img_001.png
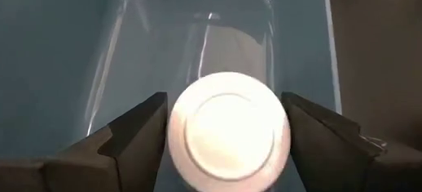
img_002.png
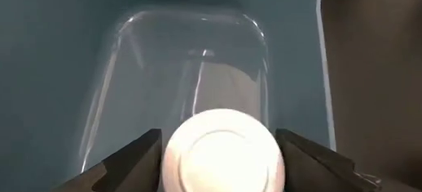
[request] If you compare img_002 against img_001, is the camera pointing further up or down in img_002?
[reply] Up.
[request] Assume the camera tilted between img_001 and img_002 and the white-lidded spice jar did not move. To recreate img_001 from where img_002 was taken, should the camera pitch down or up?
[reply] Down.
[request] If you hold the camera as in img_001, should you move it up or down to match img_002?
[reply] Up.
